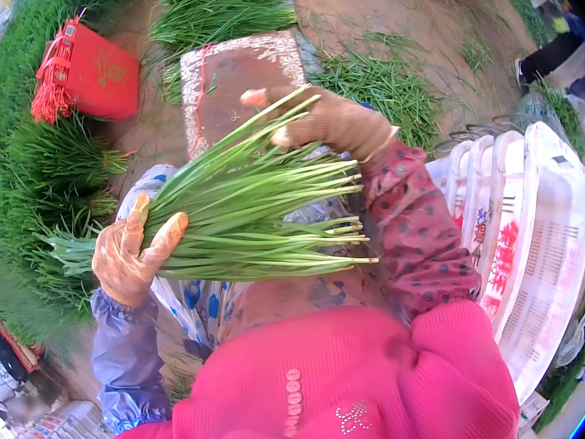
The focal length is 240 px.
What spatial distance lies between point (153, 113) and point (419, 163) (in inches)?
37.62

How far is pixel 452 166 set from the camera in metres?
0.47

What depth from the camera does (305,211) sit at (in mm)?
405

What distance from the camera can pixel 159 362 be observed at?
11.30 inches

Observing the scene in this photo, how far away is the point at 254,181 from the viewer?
24.4 centimetres

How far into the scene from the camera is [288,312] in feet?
0.98

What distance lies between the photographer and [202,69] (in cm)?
51.7

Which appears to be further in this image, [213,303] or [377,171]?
[213,303]

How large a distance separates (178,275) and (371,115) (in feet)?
0.92

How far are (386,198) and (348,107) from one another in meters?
0.11

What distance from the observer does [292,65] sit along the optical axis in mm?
521

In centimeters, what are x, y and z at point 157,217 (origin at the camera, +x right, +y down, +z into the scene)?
(-14.1, -0.2, 22.9)

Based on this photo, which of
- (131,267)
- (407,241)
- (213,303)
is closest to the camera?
(131,267)

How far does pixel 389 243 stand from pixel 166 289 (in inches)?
14.09

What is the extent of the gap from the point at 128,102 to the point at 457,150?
1.13 meters

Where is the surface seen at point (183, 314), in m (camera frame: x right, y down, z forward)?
(-0.193, 0.172, 0.383)

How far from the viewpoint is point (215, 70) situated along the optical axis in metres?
0.52

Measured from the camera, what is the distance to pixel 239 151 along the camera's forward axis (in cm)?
24.7

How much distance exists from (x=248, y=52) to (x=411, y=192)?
0.54 metres

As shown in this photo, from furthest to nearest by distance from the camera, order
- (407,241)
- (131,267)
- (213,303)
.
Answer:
(213,303)
(407,241)
(131,267)

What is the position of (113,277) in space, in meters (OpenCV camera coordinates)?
(-0.190, 0.064, 0.204)
